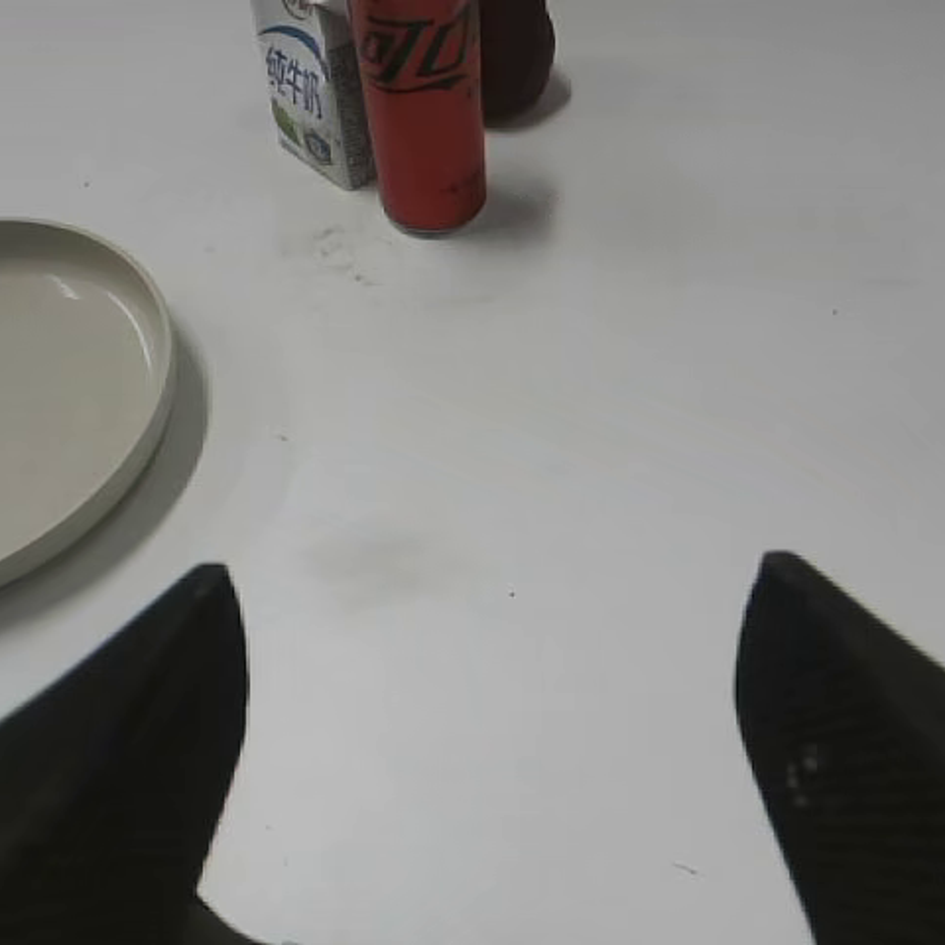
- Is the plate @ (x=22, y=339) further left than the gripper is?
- yes
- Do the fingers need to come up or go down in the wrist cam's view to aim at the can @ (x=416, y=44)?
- up
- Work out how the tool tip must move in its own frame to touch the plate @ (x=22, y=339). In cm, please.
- left 21.5 centimeters; down 7.3 centimeters; forward 33.8 centimeters
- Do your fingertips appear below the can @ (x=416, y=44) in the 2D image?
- yes
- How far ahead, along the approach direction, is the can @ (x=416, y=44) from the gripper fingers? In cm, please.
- 34.4 centimeters
